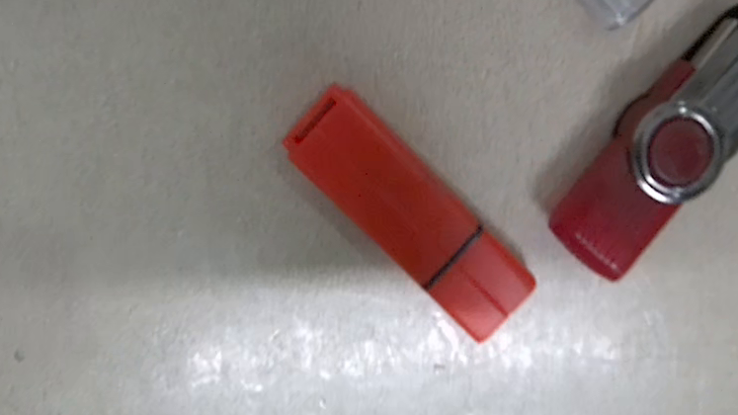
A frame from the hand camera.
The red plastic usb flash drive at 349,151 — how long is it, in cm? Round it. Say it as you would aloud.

Five centimetres.

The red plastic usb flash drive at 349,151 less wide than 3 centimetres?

Yes.

